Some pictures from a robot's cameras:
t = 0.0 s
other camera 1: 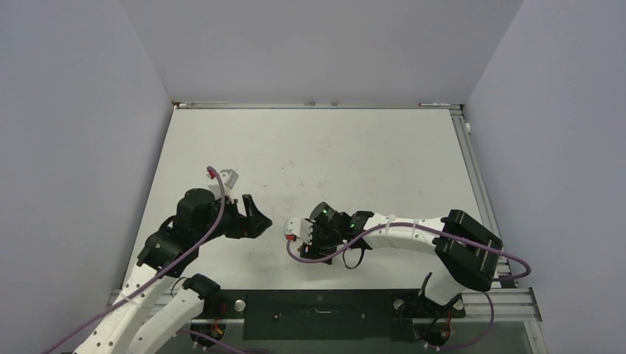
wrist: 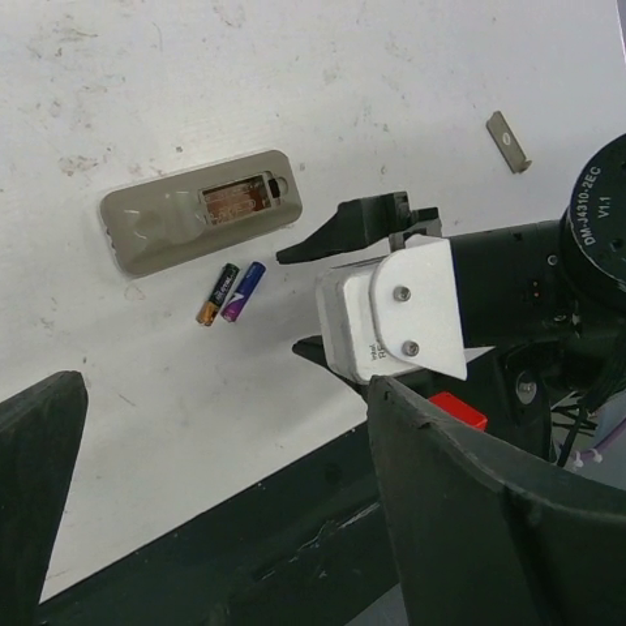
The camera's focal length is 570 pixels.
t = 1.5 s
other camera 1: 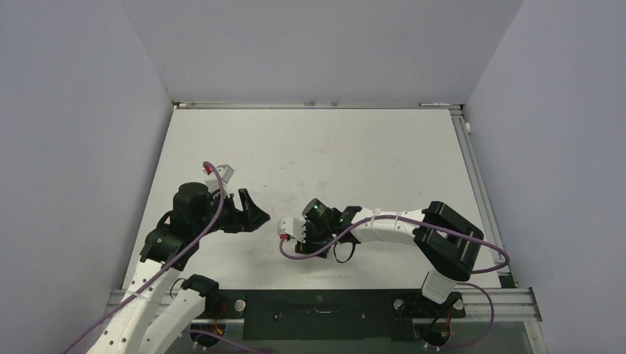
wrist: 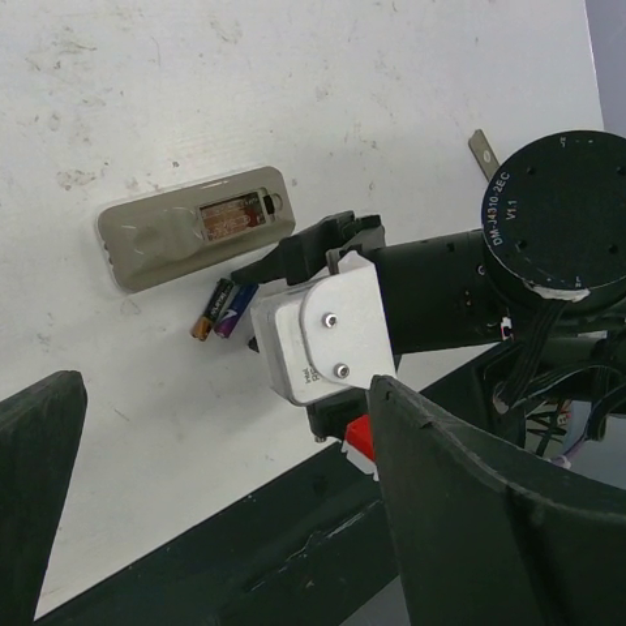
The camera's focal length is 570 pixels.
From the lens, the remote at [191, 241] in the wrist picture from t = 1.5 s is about 33.6 centimeters away.
